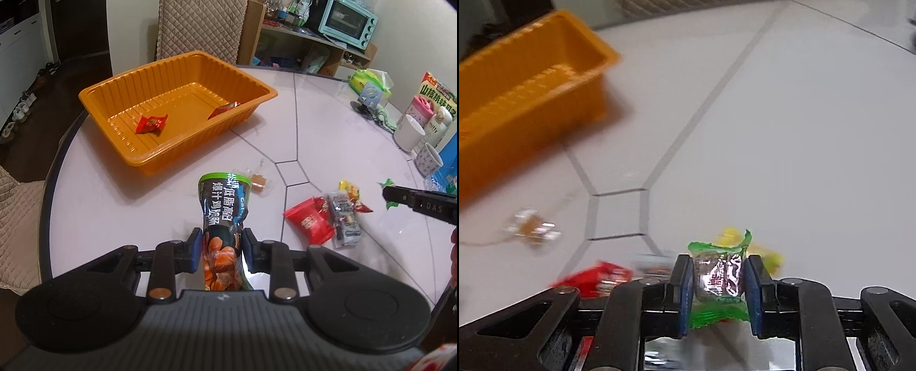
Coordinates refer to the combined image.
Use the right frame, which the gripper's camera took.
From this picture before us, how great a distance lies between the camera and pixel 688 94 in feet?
1.305

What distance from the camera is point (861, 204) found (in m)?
0.269

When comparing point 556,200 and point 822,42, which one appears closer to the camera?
point 556,200

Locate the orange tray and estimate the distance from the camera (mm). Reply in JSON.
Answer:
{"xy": [501, 128], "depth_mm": 323}

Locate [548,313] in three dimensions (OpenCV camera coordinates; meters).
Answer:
(-0.031, 0.029, 0.080)

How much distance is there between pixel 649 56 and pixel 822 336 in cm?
44.9

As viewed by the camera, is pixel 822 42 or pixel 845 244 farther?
pixel 822 42

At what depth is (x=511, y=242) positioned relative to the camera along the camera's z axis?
1.013ft

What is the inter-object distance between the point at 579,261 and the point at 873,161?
247mm

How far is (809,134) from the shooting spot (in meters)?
0.328

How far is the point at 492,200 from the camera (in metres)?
0.348

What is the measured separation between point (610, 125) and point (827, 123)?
0.212 m

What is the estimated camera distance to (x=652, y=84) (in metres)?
0.424

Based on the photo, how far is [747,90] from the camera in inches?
15.11

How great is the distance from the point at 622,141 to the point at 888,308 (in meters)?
0.317

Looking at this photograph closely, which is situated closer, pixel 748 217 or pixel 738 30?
pixel 748 217

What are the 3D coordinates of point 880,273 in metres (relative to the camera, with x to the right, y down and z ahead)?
(0.127, 0.060, 0.231)

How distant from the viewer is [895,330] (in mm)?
67

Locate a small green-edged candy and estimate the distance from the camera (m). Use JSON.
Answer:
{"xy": [719, 268], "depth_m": 0.130}
